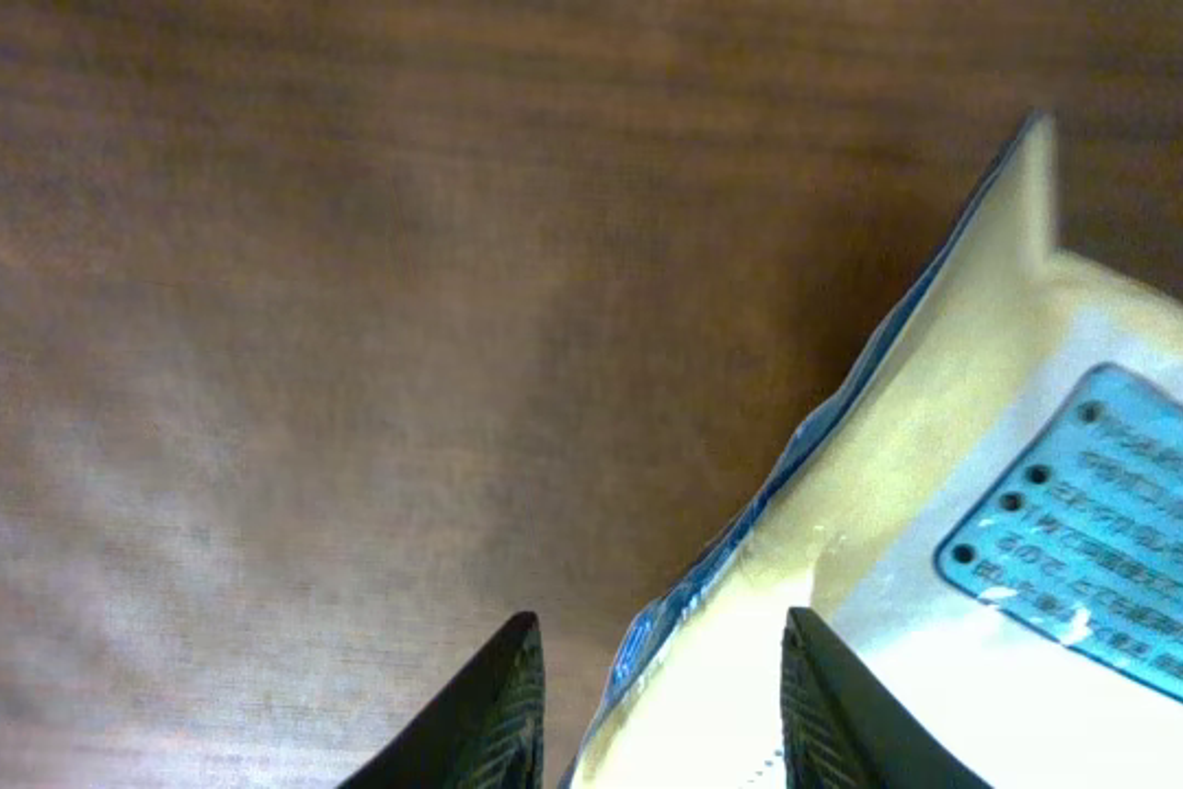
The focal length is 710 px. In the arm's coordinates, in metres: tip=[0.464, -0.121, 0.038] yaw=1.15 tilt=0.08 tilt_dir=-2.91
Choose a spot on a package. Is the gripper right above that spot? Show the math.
Package: pixel (1052, 511)
Where the gripper would land: (674, 485)
Error right in the picture ~ 0.058 m
Error up in the picture ~ 0.012 m (as if seen from straight overhead; perspective puts the point's pixel below the landing spot)
Picture right, in the arm's axes = (cos(yaw), sin(yaw)) = (cos(1.15), sin(1.15)) = (0.408, 0.913)
Picture up, in the arm's axes = (-sin(yaw), cos(yaw)) = (-0.913, 0.408)
Move = error right * picture right + error up * picture up = 0.058 * (0.408, 0.913) + 0.012 * (-0.913, 0.408) = (0.013, 0.058) m
Target = tip + move = (0.464, -0.121) + (0.013, 0.058) = (0.477, -0.063) m
Distance to move = sqrt(0.013**2 + 0.058**2) = 0.059 m
Lined up (within 0.02 m)? 0.059 >= 0.02, so no
